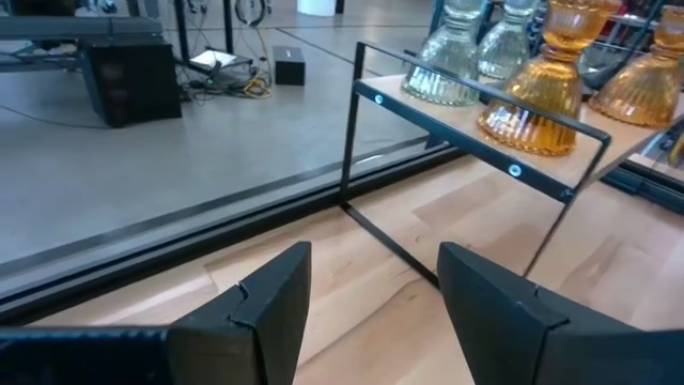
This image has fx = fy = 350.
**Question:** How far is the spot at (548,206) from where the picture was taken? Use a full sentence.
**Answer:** Measured from the camera, the spot at (548,206) is 17.8 inches away.

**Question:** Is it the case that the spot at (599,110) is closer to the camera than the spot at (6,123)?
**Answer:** yes

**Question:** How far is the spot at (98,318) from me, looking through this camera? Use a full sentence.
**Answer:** Along the camera's viewing axis, the spot at (98,318) is 10.0 inches out.

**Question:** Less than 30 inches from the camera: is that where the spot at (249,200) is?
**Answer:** no

